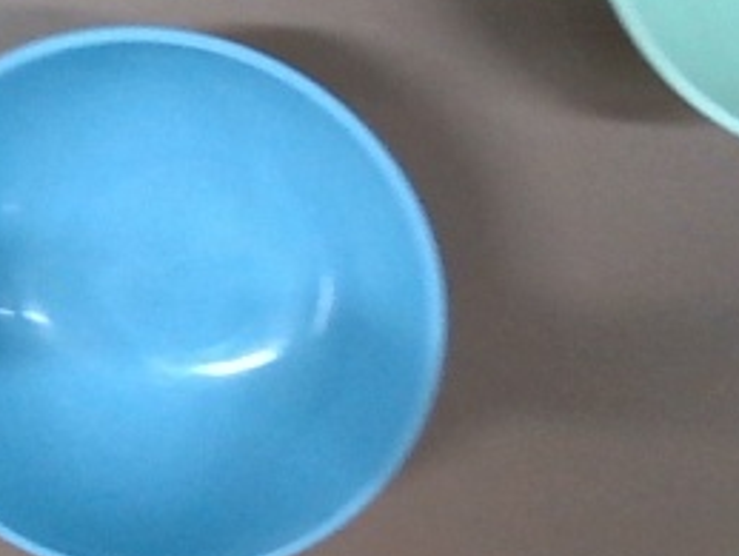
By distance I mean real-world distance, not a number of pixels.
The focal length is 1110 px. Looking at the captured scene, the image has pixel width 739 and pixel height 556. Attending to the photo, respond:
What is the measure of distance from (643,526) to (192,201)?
0.160m

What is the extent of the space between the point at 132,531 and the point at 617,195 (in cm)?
15.3

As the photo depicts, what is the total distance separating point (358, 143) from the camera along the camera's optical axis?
0.236 m

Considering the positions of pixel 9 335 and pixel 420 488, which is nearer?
pixel 9 335

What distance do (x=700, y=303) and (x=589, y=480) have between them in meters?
0.060

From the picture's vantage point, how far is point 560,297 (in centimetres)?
30.6

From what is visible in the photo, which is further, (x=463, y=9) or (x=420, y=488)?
(x=420, y=488)

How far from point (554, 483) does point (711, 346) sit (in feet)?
0.191

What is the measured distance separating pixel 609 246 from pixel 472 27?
0.069 m

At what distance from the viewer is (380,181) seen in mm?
241

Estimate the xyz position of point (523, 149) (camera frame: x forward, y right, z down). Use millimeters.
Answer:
(293, 39, -33)

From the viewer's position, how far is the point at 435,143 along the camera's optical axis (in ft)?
0.961

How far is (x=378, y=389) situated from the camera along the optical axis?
26.9 cm

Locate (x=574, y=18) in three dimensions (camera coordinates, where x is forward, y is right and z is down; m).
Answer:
(0.283, 0.051, -0.065)

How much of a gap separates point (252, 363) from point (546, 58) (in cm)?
11.1

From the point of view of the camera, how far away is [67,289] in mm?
298

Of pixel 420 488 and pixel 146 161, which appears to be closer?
pixel 146 161

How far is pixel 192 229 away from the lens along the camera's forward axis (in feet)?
0.968

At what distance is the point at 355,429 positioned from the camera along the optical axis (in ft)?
0.892

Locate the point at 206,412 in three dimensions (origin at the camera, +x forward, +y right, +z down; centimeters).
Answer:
(29.9, -4.5, 3.7)

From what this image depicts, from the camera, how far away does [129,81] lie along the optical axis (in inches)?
10.36
